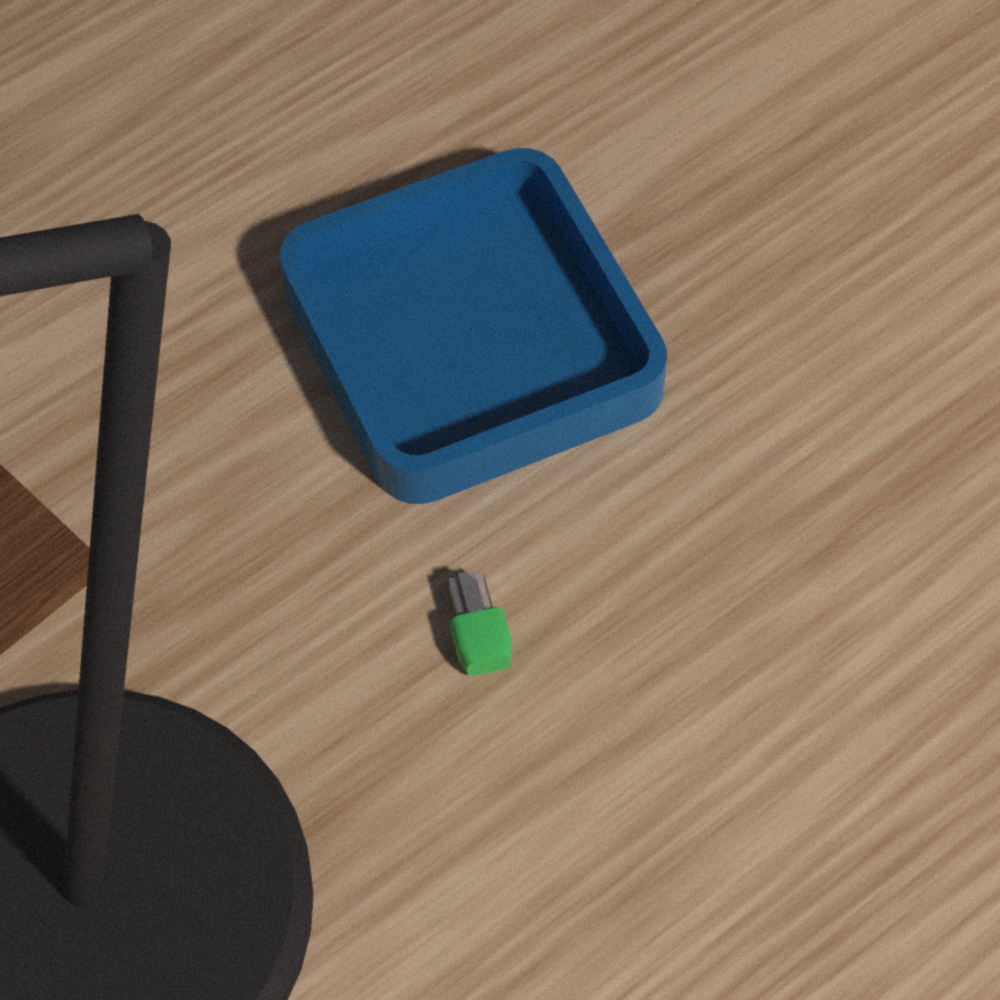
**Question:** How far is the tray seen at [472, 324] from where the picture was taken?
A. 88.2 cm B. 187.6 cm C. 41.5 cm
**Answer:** A. 88.2 cm

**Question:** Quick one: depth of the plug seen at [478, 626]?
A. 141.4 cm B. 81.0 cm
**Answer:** B. 81.0 cm

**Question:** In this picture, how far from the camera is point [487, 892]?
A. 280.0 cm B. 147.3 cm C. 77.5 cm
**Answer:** C. 77.5 cm

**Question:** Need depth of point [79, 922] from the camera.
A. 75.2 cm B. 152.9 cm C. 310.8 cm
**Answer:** A. 75.2 cm

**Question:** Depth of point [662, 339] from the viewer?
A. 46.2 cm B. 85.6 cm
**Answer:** B. 85.6 cm

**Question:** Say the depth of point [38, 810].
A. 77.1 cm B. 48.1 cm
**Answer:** A. 77.1 cm

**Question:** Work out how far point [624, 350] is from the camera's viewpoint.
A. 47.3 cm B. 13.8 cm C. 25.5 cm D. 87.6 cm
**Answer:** D. 87.6 cm

